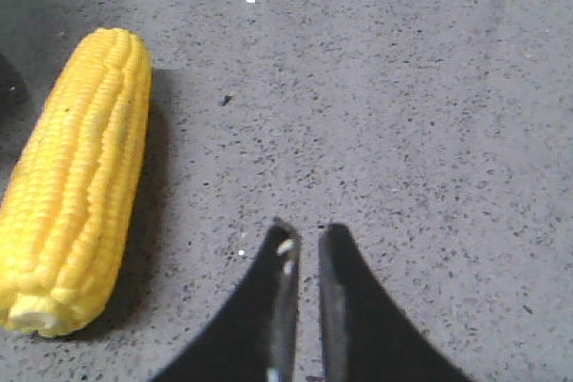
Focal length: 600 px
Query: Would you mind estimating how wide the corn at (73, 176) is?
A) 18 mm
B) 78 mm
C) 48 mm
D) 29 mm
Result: C)
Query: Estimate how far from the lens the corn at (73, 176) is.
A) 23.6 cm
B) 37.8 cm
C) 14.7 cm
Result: A)
